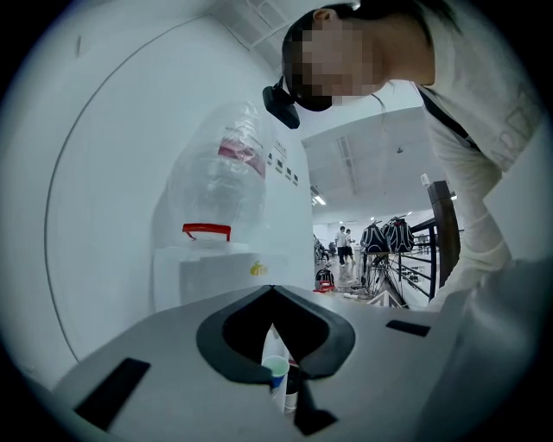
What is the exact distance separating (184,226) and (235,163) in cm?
21.1

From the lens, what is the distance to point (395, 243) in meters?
2.243

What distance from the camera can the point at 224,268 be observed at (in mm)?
205

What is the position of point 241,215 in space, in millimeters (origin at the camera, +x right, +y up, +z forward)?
(-89, 15, 342)

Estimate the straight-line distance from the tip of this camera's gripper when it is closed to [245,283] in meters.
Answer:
0.158

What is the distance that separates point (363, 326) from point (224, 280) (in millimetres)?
207

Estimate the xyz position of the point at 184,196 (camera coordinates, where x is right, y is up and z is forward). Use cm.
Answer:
(-23.5, 6.5, 29.8)

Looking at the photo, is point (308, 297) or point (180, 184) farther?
point (180, 184)

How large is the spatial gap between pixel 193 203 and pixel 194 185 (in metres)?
0.047

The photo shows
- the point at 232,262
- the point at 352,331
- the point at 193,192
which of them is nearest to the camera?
the point at 352,331

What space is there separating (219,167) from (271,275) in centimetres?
31.0

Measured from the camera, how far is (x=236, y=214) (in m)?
0.332

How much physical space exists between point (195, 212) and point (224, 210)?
0.237 feet

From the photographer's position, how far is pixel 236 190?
1.086 ft

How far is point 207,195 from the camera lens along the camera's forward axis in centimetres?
29.9

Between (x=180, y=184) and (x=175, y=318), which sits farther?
(x=180, y=184)

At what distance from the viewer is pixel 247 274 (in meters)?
0.247

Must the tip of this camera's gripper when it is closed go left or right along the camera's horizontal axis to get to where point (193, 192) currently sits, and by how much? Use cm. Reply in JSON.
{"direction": "left", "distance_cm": 21.5}

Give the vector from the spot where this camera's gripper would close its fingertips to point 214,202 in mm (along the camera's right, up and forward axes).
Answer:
(-156, 100, 194)

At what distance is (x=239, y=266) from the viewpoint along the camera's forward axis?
0.235 m

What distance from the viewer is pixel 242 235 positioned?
0.355 metres

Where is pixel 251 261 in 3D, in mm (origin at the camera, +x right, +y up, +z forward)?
(-47, -84, 264)

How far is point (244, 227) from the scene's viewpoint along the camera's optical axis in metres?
0.352

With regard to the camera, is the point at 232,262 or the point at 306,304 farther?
the point at 232,262

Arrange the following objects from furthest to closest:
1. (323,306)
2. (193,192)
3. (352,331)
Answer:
(193,192) → (323,306) → (352,331)

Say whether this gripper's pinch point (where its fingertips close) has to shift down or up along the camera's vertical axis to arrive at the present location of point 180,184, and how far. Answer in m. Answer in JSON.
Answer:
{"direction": "up", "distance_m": 0.154}

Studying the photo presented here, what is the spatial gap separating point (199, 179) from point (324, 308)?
0.357 m
